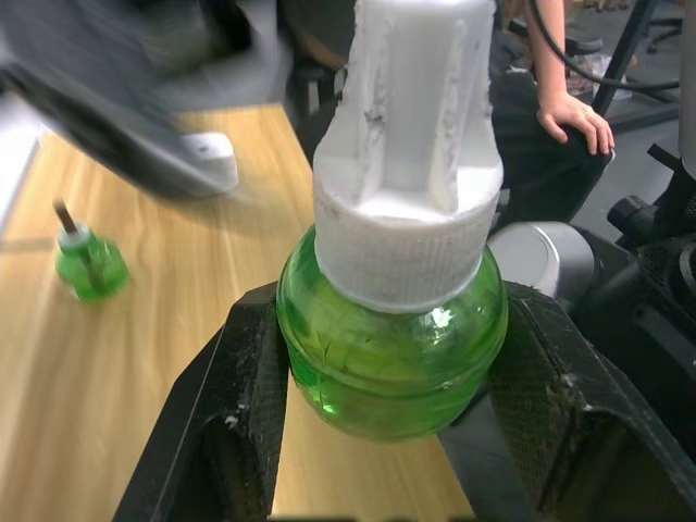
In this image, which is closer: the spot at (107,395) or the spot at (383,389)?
The spot at (383,389).
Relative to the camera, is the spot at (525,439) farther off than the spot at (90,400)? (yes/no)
No.
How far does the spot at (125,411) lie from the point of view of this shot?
25.1 cm.
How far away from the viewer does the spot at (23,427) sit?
24.4 cm.
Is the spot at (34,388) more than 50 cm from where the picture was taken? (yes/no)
No.
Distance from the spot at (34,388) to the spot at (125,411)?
6.3 cm.
